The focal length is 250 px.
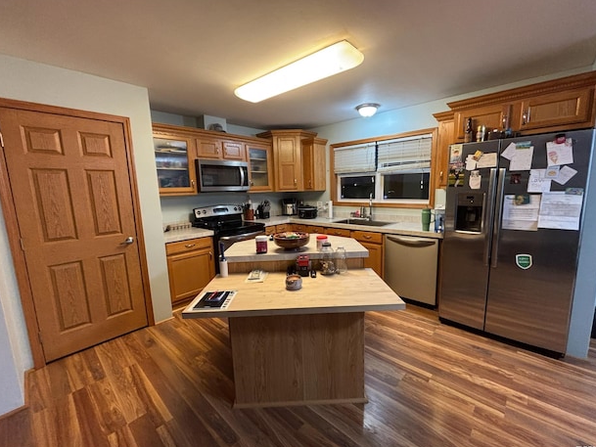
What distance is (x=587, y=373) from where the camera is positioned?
6.00 ft

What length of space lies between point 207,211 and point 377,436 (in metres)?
3.15

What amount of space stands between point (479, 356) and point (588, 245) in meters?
1.19

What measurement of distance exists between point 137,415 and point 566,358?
3.23 m

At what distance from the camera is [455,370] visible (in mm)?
1900

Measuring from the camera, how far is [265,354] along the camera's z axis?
1.64 meters

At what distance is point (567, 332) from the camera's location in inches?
76.8

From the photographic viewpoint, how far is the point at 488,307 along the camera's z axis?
2.25 metres

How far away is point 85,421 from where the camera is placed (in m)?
1.60

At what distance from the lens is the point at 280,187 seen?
4146 millimetres

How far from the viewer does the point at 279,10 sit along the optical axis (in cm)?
145

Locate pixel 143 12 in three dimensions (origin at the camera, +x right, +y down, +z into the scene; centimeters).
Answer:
(-87, -119, 144)

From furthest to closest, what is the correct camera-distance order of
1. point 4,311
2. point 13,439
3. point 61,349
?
1. point 61,349
2. point 4,311
3. point 13,439

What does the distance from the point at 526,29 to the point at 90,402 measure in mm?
3830

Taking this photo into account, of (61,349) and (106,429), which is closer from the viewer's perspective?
(106,429)

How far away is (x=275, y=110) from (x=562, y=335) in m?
3.60

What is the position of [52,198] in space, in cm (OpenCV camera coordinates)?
(-201, -21, 210)

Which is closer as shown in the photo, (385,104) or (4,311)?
(4,311)

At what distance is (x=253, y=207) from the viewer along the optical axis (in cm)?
430

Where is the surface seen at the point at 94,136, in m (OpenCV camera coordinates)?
(-1.79, -0.77, 2.26)

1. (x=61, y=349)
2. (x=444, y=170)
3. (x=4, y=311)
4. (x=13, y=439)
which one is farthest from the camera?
(x=444, y=170)

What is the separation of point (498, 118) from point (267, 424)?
2984mm

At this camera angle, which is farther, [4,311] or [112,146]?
[112,146]
